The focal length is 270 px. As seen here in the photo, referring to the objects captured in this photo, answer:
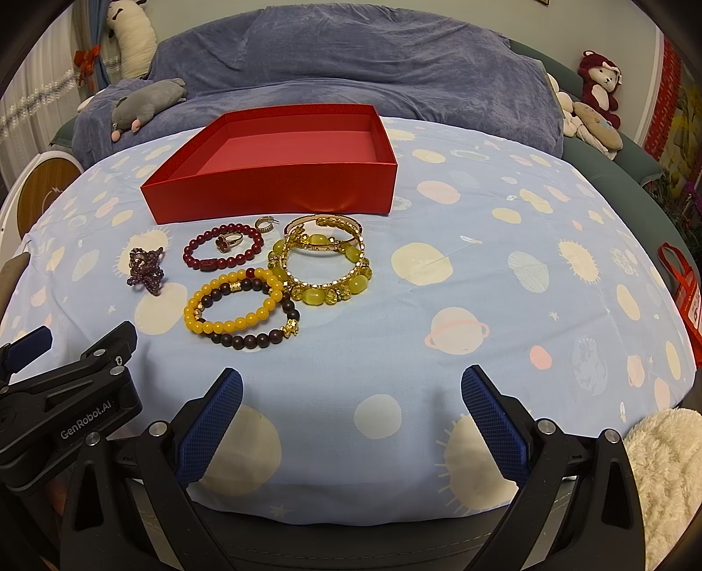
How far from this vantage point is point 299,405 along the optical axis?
132 mm

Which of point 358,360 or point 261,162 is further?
point 261,162

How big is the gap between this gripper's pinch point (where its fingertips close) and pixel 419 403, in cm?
4.1

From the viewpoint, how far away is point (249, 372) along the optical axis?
0.14m

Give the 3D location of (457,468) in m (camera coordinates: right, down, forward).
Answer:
(0.054, 0.088, 0.111)

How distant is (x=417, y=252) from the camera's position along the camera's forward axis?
0.673 feet

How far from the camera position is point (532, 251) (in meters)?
0.22

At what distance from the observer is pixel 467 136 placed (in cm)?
41.7

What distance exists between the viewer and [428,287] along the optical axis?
183 millimetres

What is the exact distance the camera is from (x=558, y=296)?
0.18 metres

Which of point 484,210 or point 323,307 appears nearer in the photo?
point 323,307

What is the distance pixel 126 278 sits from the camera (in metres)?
0.18

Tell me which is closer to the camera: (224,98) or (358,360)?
(358,360)

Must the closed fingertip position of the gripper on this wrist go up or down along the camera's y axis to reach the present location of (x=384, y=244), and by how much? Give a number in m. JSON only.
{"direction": "up", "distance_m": 0.076}

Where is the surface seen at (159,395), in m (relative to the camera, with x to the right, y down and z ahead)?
(-0.116, 0.060, 0.125)

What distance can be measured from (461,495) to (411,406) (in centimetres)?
5.7

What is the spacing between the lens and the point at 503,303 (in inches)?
6.94

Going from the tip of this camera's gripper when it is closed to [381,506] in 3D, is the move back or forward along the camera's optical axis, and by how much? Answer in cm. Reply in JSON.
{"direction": "back", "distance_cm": 2.9}

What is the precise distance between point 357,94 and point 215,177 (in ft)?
2.77

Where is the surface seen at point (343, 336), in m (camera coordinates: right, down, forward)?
(-0.005, 0.024, 0.158)

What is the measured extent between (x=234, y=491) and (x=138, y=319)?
0.14 meters

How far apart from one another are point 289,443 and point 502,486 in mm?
116

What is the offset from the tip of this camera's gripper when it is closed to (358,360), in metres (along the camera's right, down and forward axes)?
(0.002, -0.001, 0.020)

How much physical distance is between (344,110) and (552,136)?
3.522 feet

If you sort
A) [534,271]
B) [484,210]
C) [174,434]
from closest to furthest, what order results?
[174,434] → [534,271] → [484,210]

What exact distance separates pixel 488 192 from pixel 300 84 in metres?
0.98

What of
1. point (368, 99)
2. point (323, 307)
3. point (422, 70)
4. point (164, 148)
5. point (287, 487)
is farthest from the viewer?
point (422, 70)
